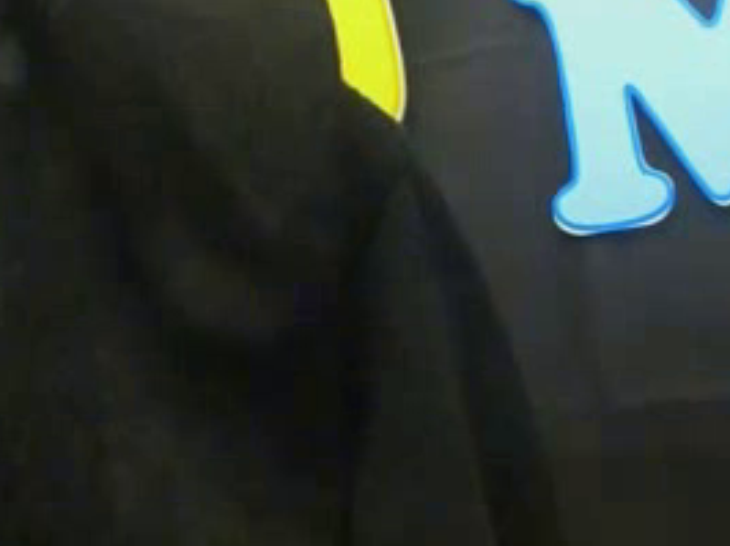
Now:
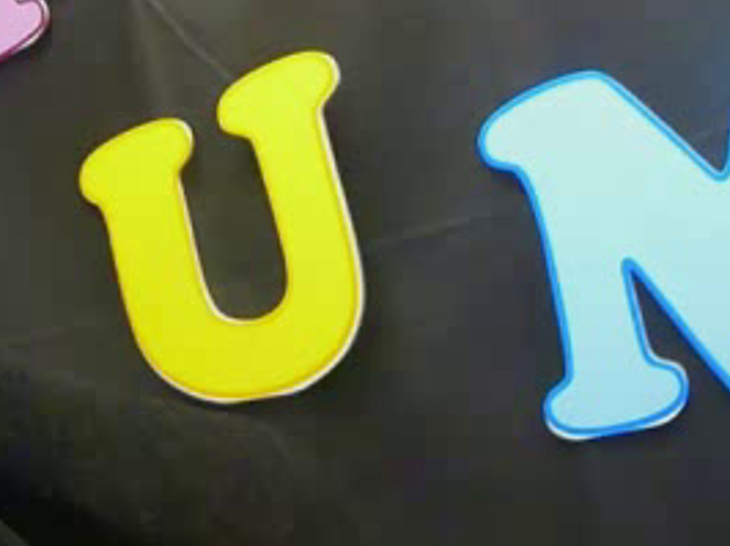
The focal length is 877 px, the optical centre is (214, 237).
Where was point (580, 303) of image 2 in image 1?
[587, 118]
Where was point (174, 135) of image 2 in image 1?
out of view
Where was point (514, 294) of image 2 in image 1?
[533, 108]
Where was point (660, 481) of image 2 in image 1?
[648, 274]
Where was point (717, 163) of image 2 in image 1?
[707, 15]
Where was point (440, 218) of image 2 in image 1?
[473, 41]
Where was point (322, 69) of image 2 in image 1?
out of view
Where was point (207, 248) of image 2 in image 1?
hidden
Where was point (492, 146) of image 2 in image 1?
out of view
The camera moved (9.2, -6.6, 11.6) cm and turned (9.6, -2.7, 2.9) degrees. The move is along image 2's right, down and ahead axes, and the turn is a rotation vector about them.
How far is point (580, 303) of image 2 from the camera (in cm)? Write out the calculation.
In image 1: (587, 118)
Lens distortion: too large to triangulate
Depth by eye ≈ 55.5 cm
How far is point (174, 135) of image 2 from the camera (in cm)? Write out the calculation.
In image 1: out of view, so can't triangulate
Depth by eye ≈ 78.8 cm
